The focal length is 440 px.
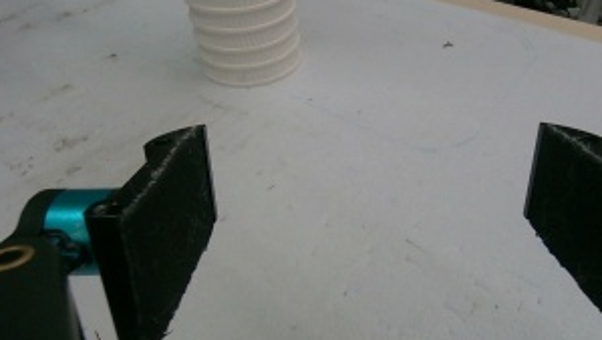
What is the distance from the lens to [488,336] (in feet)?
0.58

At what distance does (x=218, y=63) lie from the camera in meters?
0.33

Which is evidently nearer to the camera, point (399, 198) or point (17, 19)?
point (399, 198)

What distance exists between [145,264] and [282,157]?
0.20m

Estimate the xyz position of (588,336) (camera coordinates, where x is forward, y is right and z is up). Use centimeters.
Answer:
(17.3, 12.1, -7.0)

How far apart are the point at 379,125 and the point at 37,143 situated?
22.9 cm

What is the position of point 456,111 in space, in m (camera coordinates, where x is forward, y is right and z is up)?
(0.290, 0.105, 0.040)

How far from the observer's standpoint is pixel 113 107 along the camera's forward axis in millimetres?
329

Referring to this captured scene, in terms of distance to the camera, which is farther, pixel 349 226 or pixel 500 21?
pixel 500 21

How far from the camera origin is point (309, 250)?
220 millimetres

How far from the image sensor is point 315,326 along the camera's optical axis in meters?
0.19

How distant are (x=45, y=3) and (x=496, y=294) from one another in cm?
52.0

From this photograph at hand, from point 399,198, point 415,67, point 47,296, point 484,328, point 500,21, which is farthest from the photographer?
point 500,21

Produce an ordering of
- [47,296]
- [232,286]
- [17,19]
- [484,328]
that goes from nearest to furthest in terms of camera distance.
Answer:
[47,296]
[484,328]
[232,286]
[17,19]

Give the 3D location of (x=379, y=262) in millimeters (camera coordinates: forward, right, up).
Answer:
(211, 39, -45)

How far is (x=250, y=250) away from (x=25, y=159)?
0.17 m

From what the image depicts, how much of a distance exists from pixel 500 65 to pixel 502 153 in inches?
4.14

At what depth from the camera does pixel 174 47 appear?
1.285ft

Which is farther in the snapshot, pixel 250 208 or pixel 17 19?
pixel 17 19

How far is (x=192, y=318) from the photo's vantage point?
200mm

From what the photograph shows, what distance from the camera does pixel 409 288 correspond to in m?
0.20

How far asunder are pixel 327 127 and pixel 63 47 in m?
0.27

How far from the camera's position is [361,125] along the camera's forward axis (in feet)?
0.95
